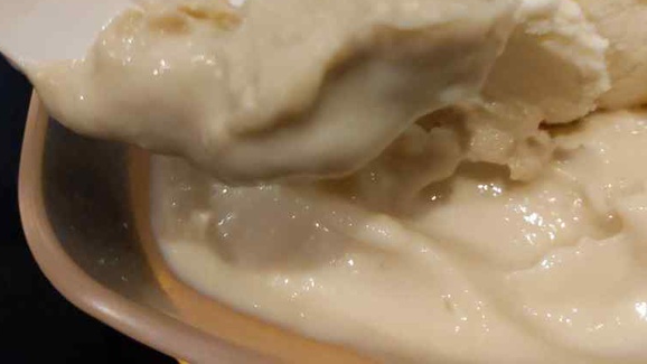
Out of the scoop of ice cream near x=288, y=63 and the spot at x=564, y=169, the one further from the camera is the spot at x=564, y=169.
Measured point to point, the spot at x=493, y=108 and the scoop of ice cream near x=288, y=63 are 38 mm apart.
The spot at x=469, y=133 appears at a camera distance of 160 mm.
